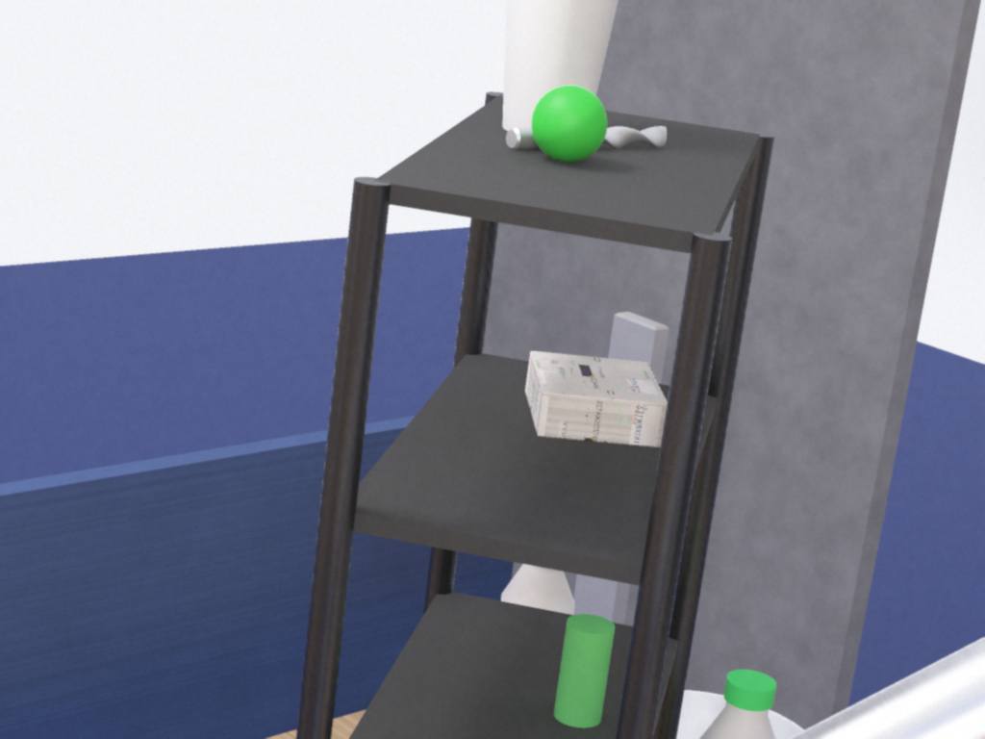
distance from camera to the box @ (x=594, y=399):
114.4 cm.
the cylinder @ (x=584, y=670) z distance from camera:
116.5 cm.
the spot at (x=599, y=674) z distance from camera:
116.8 cm.
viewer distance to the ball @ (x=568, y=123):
103.5 cm.
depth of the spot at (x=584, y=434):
114.9 cm.
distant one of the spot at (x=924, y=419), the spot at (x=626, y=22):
The spot at (x=924, y=419).
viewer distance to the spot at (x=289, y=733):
150.1 cm.
